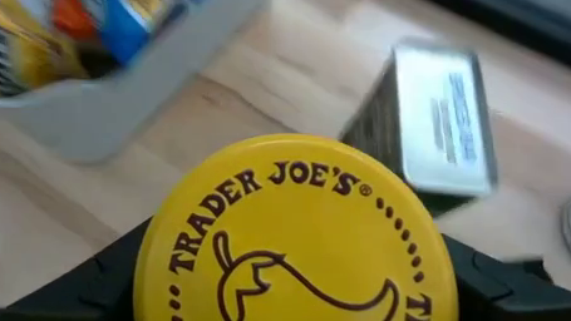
Tell me if the small dark box at (x=431, y=127) is nearer to the camera than 200 mm. (yes/no)
yes
Please compute the straight-line distance between the spot at pixel (x=554, y=235) and the chilli pepper at (x=299, y=265). [millimetres]
217
Tell me the distance from the camera to the spot at pixel (x=554, y=235). [millimetres]
227
The spot at pixel (x=170, y=126) is how far from the camera (millimetres)?
224
Does the spot at pixel (x=207, y=84) sit beyond the 400 mm mark from the camera? (yes/no)
no
